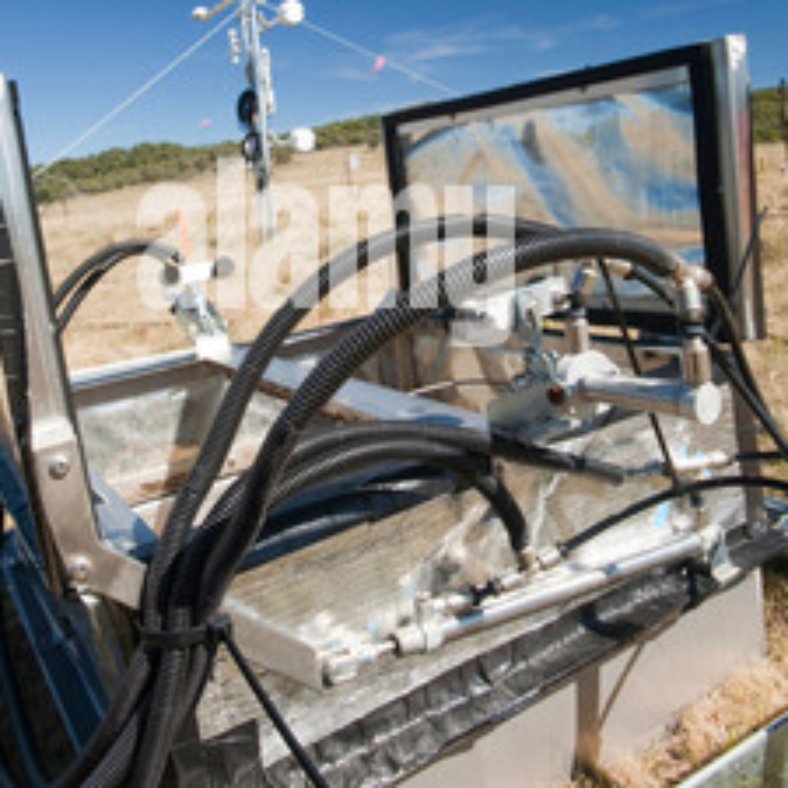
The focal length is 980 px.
**How much is the width of the black hose at pixel (x=386, y=334)? Use centimeters. Leave out the unit.**
4

**what is distance of the metal frame at pixel (x=12, y=330) to the camera
Use centimeters. Leave out the unit.**
118

